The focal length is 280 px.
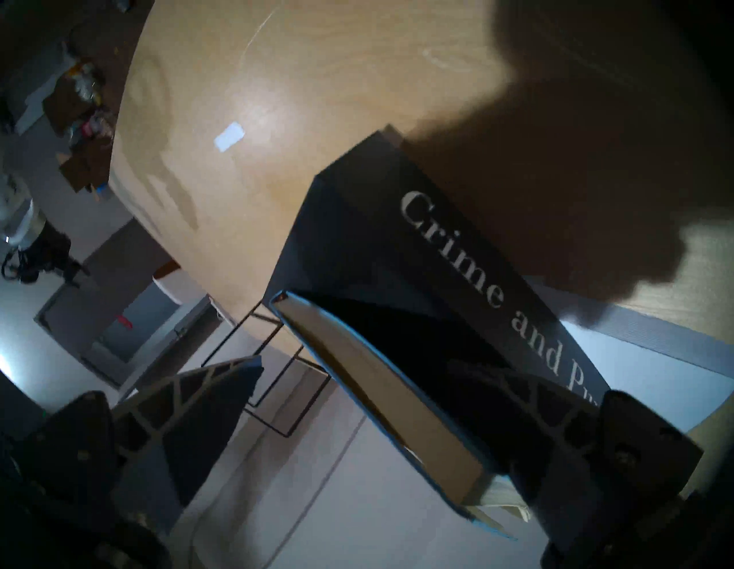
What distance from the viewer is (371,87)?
110mm

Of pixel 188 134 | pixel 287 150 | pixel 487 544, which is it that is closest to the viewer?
pixel 287 150

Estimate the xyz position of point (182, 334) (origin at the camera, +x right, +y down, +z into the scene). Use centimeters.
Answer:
(-209.9, 61.5, 310.0)

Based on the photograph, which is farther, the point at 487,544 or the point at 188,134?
the point at 487,544

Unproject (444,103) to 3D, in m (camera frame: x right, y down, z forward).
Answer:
(0.032, -0.068, 0.100)

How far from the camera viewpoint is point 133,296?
10.472ft

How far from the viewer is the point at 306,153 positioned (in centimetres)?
16.0

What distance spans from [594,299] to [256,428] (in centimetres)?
212.5

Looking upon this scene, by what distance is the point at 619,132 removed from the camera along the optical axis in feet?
0.232

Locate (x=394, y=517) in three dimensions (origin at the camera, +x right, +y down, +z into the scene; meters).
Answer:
(0.136, 0.953, 1.007)

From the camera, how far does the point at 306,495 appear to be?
1.410 m

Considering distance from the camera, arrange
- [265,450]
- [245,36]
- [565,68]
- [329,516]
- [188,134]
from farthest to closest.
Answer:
[265,450]
[329,516]
[188,134]
[245,36]
[565,68]

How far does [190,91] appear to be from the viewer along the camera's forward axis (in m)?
0.171

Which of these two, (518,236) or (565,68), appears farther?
(518,236)

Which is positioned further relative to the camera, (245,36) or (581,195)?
(245,36)

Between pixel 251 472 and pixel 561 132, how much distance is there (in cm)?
218.0

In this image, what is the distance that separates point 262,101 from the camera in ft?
0.479

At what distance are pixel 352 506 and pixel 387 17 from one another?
1.483m

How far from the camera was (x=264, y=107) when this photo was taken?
0.487 ft

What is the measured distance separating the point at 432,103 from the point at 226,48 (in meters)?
0.119

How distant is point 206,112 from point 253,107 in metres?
0.057

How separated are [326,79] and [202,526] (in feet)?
7.858

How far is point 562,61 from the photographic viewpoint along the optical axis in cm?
6.8
